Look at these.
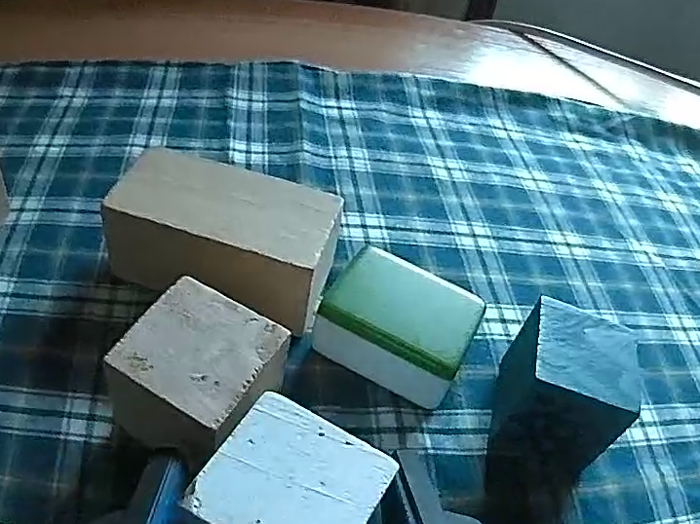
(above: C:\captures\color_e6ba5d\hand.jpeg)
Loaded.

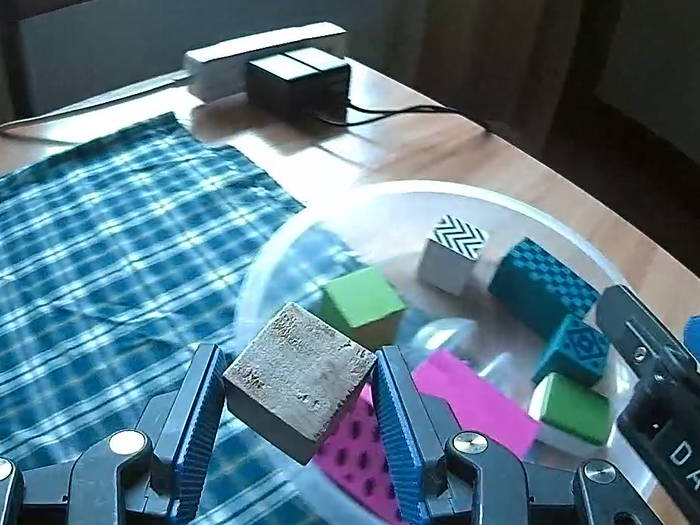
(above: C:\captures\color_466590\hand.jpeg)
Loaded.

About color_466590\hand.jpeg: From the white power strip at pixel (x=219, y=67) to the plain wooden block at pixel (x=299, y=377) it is 34.2 cm.
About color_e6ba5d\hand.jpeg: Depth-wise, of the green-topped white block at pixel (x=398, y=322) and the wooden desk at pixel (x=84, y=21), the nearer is the green-topped white block.
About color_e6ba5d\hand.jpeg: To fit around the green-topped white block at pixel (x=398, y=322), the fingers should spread 3.8 cm.
